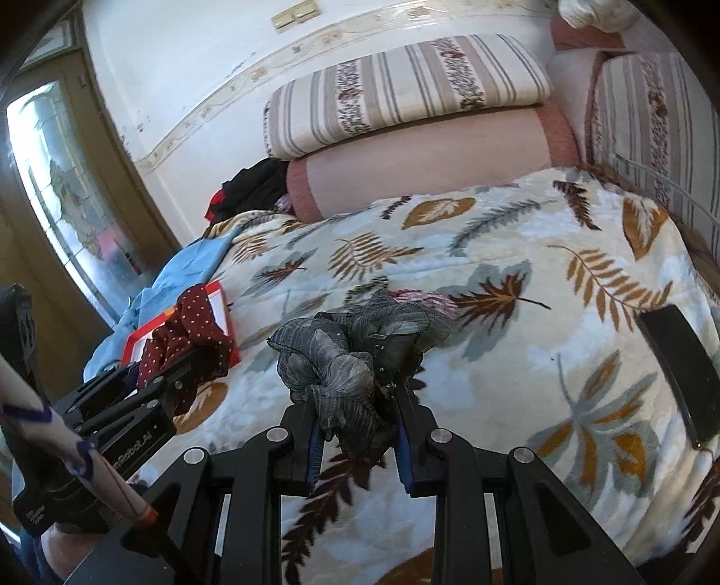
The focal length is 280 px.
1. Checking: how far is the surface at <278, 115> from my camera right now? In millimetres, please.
605
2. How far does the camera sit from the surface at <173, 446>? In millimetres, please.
267
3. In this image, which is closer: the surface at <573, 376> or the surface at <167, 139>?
surface at <573, 376>
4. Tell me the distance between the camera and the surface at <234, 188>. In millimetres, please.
881
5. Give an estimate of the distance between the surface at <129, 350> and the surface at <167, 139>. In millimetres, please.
1105
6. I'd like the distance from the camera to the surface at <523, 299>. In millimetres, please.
267
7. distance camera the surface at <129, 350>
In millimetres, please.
444
